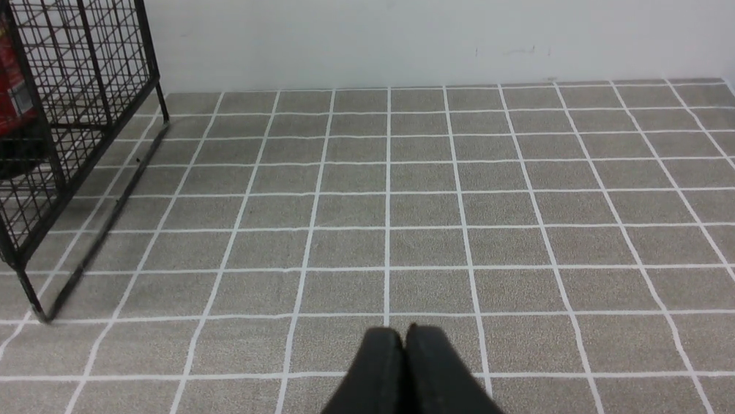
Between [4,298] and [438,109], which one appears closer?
[4,298]

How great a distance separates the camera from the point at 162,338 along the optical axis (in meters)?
0.35

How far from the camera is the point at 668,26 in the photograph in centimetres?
55.9

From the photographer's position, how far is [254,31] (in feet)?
1.85

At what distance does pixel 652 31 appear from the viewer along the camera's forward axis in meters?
0.56

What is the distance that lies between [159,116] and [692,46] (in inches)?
18.13

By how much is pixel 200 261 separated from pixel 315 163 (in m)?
0.13

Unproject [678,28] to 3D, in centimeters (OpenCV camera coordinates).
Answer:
(26.4, -15.2, 56.0)

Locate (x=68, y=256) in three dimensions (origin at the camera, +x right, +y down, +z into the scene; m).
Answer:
(-0.183, 0.030, 0.412)

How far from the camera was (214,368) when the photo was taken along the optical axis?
0.33 m

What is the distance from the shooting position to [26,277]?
14.27 inches

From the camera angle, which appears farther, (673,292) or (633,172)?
(633,172)

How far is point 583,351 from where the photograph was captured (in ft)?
1.10

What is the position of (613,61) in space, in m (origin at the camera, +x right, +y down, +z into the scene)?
(0.216, -0.128, 0.580)

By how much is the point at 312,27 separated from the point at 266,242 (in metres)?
0.23

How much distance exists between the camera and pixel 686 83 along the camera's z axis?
0.58 m

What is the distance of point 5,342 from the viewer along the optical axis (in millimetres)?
353

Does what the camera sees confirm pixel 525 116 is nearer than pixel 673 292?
No

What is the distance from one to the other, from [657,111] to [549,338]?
28.8 cm

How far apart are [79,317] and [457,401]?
330 millimetres

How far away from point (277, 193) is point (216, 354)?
0.15 metres
